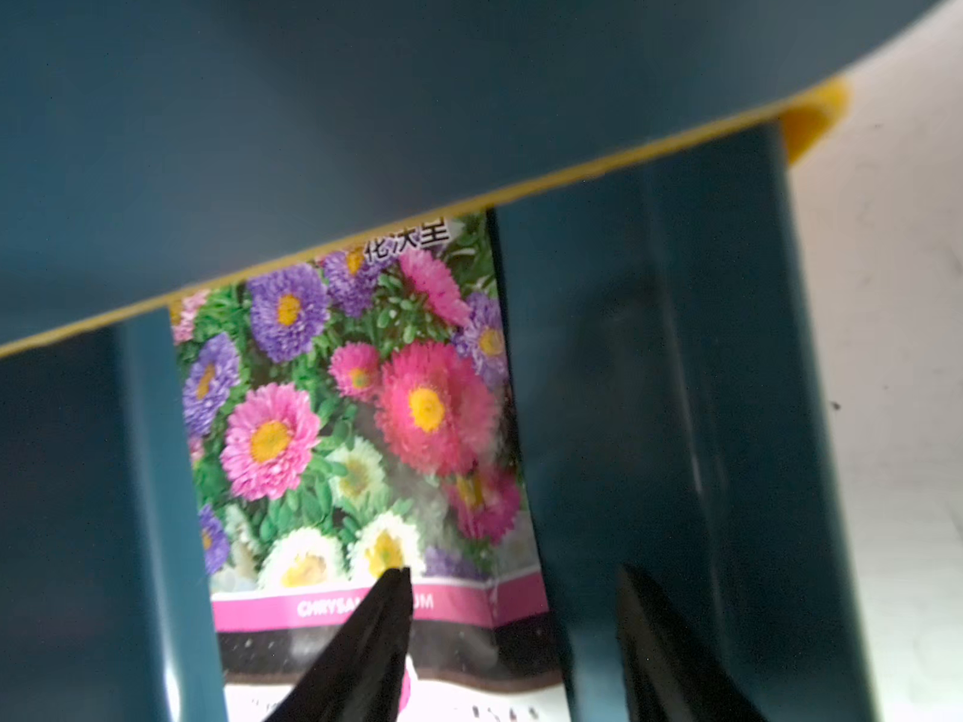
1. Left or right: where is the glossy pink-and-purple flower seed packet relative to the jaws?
left
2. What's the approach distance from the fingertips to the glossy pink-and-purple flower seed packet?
about 1.3in
